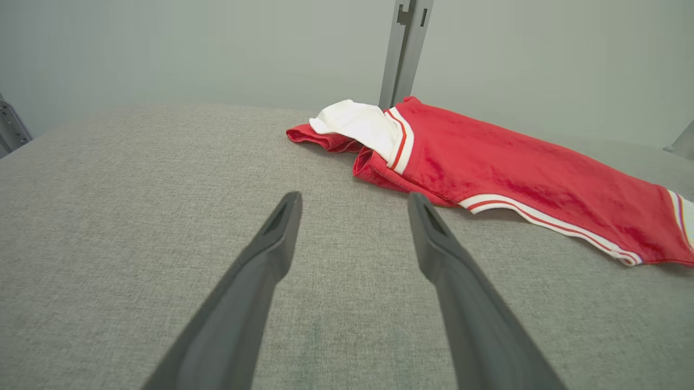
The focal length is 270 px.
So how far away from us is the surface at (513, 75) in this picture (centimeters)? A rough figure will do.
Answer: About 66 cm.
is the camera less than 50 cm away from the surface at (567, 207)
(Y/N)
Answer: Y.
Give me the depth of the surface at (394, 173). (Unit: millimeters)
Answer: About 237 mm.
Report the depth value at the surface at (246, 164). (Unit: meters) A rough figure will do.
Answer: About 0.26 m.
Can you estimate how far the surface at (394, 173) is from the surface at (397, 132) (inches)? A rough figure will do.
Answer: About 2 in.
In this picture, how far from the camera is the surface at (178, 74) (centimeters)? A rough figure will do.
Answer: About 61 cm.
